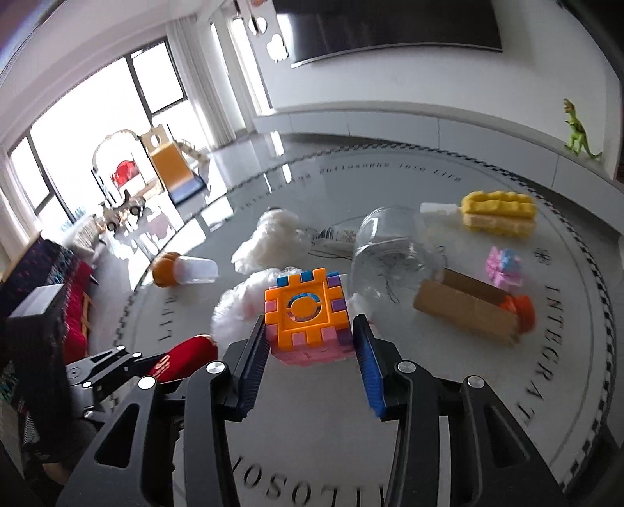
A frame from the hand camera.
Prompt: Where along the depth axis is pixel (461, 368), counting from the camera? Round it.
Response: It's roughly 16 centimetres from the lens.

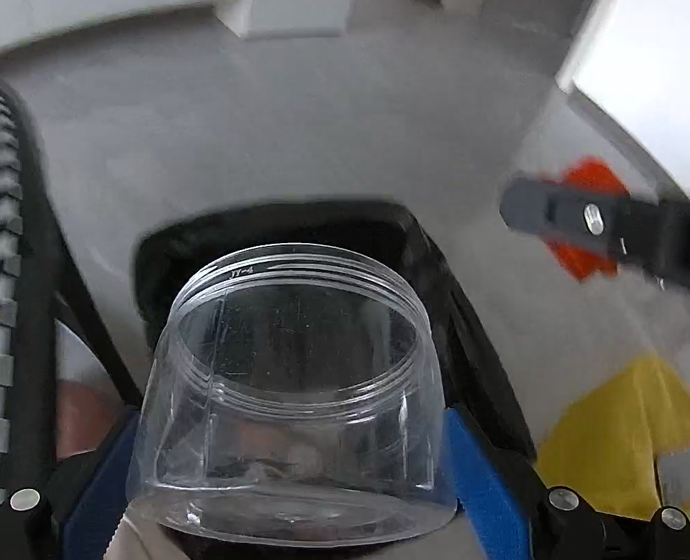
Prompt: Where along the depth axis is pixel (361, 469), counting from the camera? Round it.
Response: It's roughly 9 centimetres from the lens.

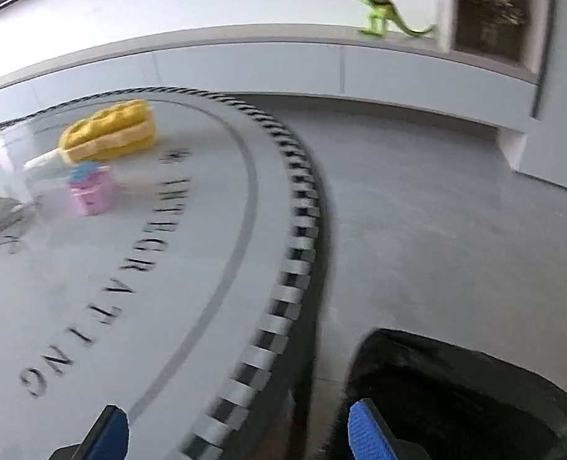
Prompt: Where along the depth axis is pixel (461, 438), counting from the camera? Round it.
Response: It's roughly 41 centimetres from the lens.

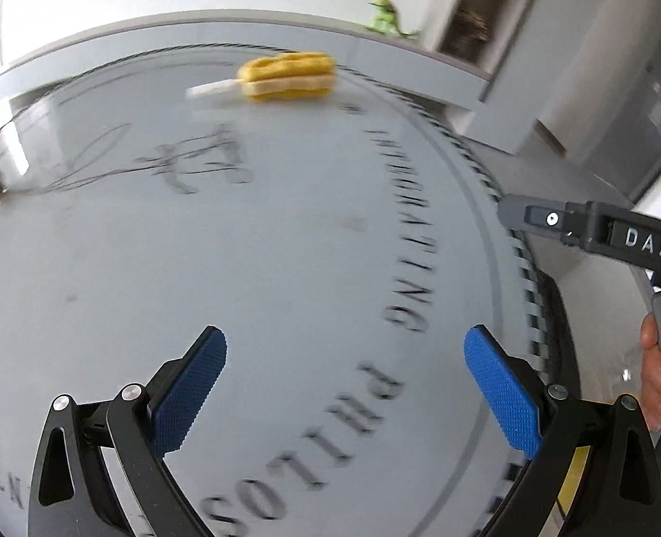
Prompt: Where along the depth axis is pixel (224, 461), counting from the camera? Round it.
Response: It's roughly 11 centimetres from the lens.

